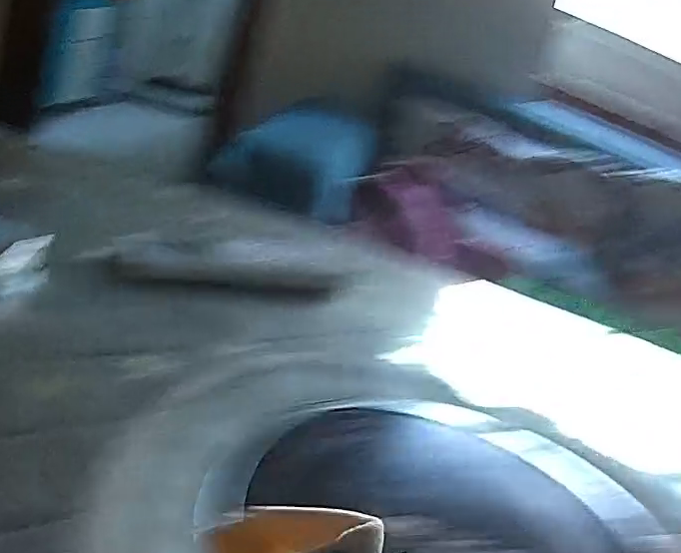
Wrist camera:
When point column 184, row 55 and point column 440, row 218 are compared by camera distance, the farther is point column 184, row 55.
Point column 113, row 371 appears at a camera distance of 1.2 feet.
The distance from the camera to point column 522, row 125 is 6.0 feet.
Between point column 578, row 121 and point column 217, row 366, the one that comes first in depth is point column 217, row 366.
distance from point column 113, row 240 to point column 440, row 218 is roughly 3.6 feet
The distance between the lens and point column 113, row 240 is 1.6 feet.
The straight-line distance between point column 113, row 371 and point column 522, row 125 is 5.3 feet.
